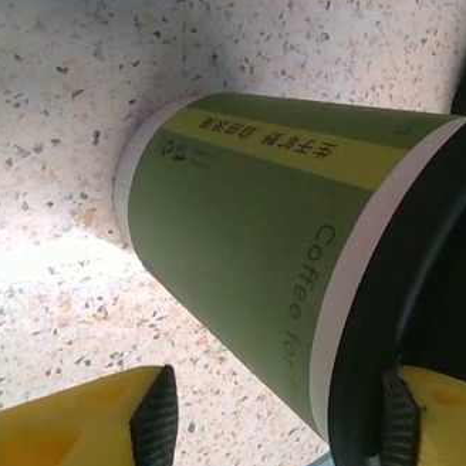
Sweeping your eyes across the image from right to left, which do you reach first, the matt green paper cup near (240,220) or the glossy black plastic lid near (438,263)?
the glossy black plastic lid

If the matt green paper cup near (240,220) and the glossy black plastic lid near (438,263) were swept leftward together in the camera's view, which of the glossy black plastic lid near (438,263) or the matt green paper cup near (240,220) would be at the back, liable to be bumped from behind?
the glossy black plastic lid

